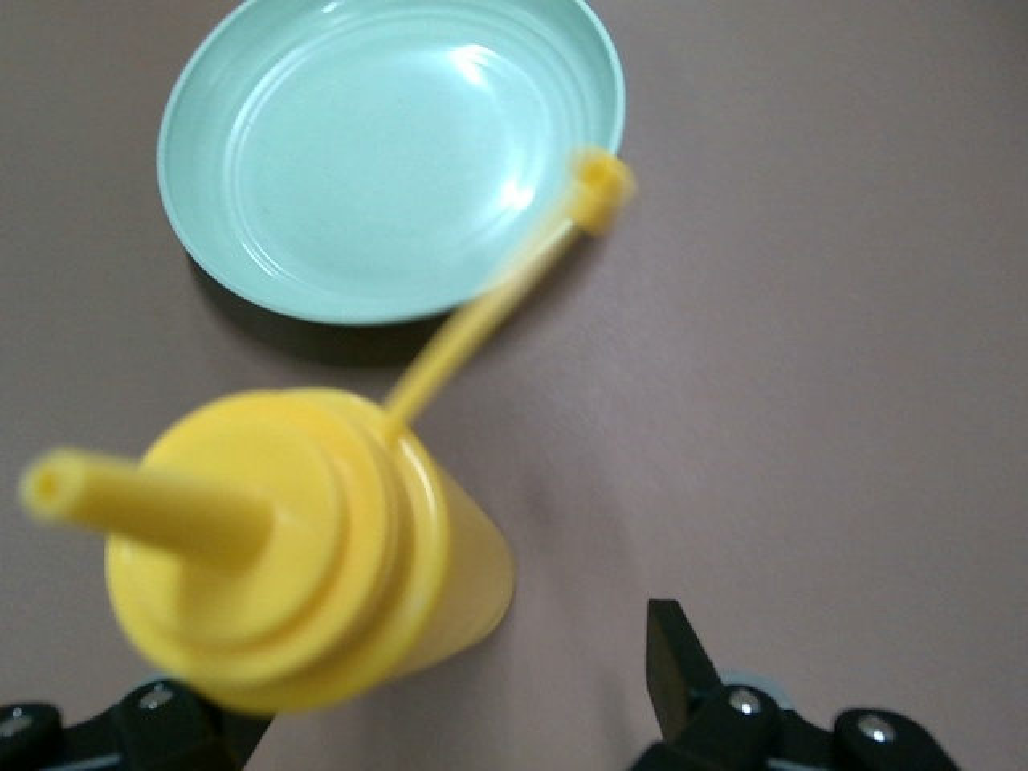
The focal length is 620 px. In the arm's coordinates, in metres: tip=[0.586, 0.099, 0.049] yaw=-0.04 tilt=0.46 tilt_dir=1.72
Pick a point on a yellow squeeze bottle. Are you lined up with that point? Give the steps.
Yellow squeeze bottle: at (305, 546)
Going straight down, the gripper lands at: (477, 614)
Gap right in the image: about -0.009 m
Gap up in the image: about 0.010 m
Image right, in the arm's axes = (cos(yaw), sin(yaw)) = (cos(-0.04), sin(-0.04)) = (0.999, -0.040)
Image up, in the arm's axes = (-sin(yaw), cos(yaw)) = (0.040, 0.999)
Move = gap right * image right + gap up * image up = -0.009 * (0.999, -0.040) + 0.010 * (0.040, 0.999) = (-0.009, 0.010) m
Goal = tip + move = (0.586, 0.099) + (-0.009, 0.010) = (0.577, 0.109) m
Length of the move = sqrt((-0.009)^2 + 0.010^2) = 0.013 m
Lined up (within 0.02 m)? 0.013 < 0.02, so yes
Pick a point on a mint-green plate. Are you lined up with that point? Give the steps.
Mint-green plate: at (386, 145)
Going straight down, the gripper lands at: (477, 614)
Gap right in the image: about -0.049 m
Gap up in the image: about 0.200 m
Image right, in the arm's axes = (cos(yaw), sin(yaw)) = (cos(-0.04), sin(-0.04)) = (0.999, -0.040)
Image up, in the arm's axes = (-sin(yaw), cos(yaw)) = (0.040, 0.999)
Move = gap right * image right + gap up * image up = -0.049 * (0.999, -0.040) + 0.200 * (0.040, 0.999) = (-0.041, 0.202) m
Goal = tip + move = (0.586, 0.099) + (-0.041, 0.202) = (0.545, 0.301) m
Length of the move = sqrt((-0.041)^2 + 0.202^2) = 0.206 m
Lined up (within 0.02 m)? 0.206 >= 0.02, so no
